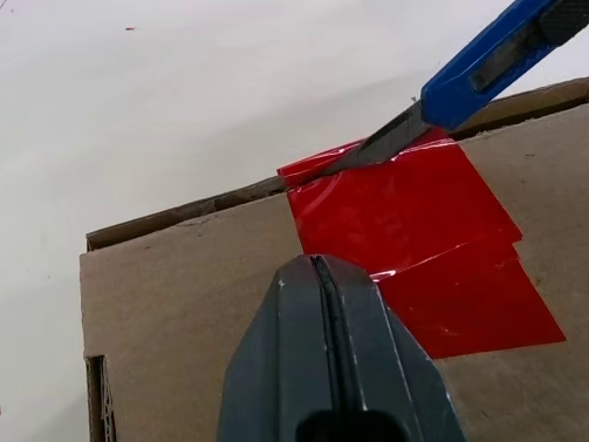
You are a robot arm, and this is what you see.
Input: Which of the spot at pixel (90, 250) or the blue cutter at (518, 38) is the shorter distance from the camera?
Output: The blue cutter at (518, 38)
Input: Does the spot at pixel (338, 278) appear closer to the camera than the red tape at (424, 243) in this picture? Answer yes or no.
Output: Yes
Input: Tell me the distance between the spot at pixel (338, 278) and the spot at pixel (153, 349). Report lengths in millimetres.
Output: Approximately 47 millimetres
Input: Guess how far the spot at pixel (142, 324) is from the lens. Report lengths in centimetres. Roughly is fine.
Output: Approximately 10 centimetres
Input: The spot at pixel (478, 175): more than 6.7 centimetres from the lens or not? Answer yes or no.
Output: Yes
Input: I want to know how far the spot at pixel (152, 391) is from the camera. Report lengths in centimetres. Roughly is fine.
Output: Approximately 9 centimetres
